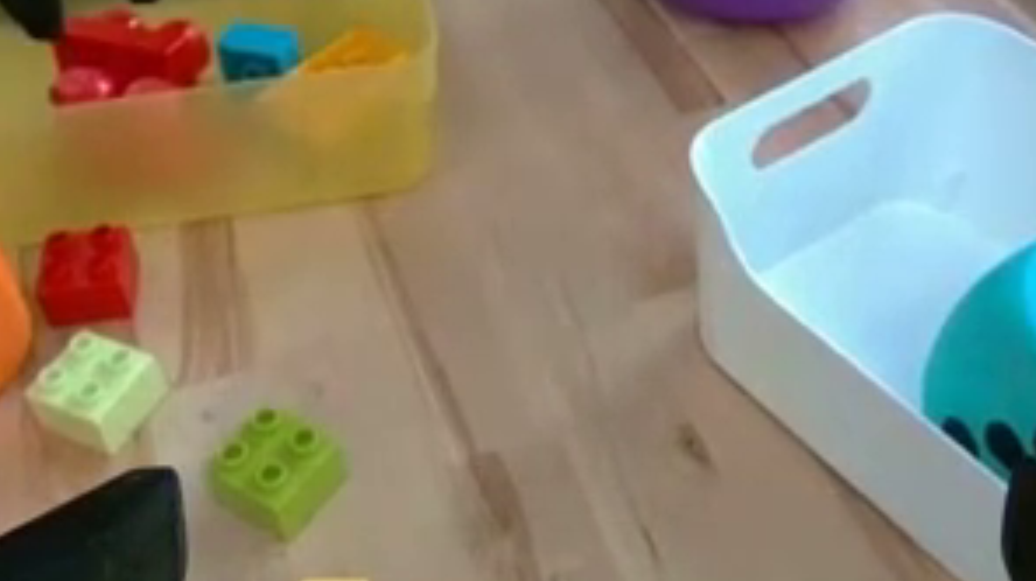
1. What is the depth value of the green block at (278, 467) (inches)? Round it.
Maybe 14 in.
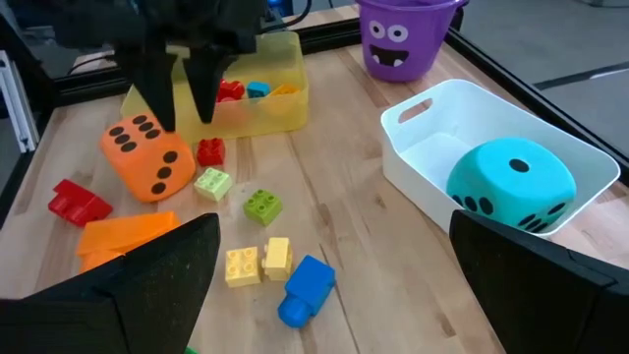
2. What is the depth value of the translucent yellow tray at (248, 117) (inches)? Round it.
Maybe 17 in.
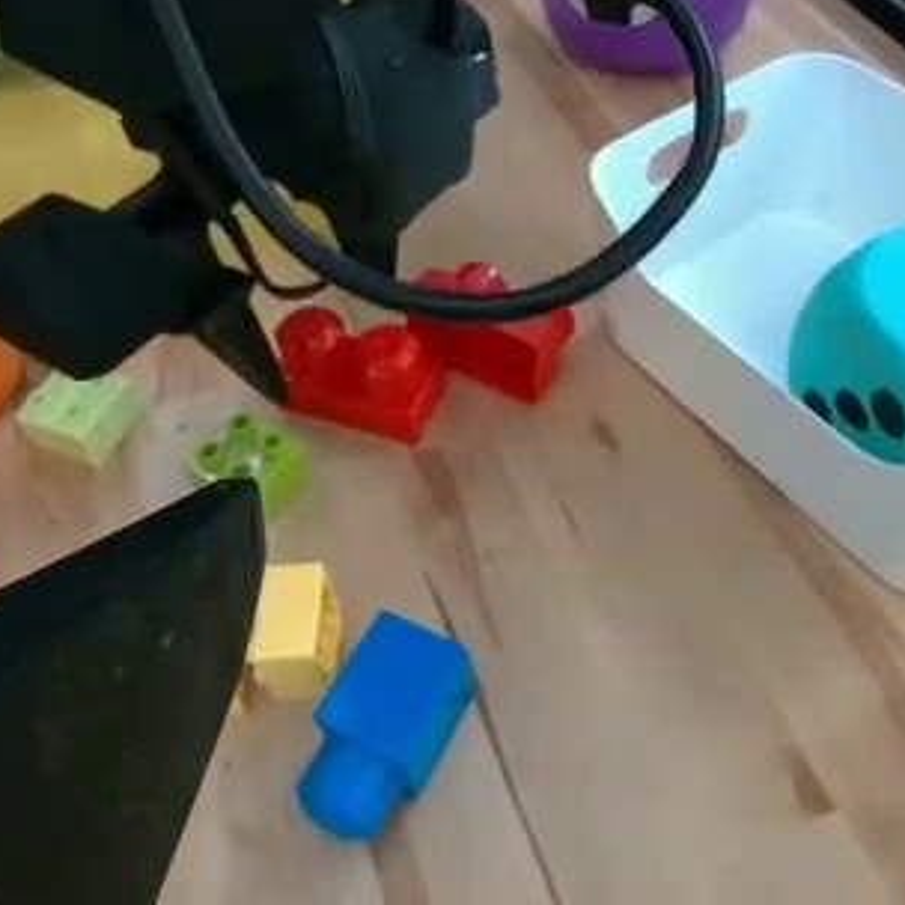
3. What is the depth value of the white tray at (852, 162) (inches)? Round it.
Maybe 17 in.
